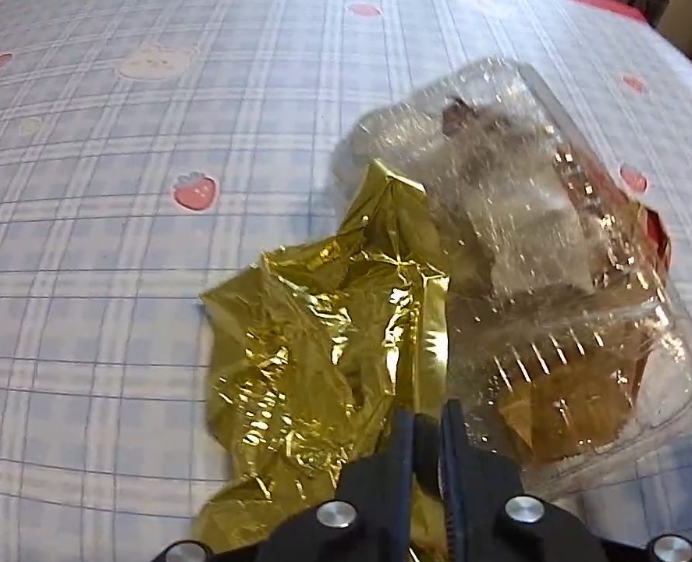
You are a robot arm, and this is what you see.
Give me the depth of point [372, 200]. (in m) around 0.161 m
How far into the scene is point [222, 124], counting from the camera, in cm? around 28.9 cm
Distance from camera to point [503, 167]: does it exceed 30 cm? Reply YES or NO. NO
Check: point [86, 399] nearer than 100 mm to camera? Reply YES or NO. NO
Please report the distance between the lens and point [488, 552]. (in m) around 0.066 m
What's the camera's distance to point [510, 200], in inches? around 6.6 in
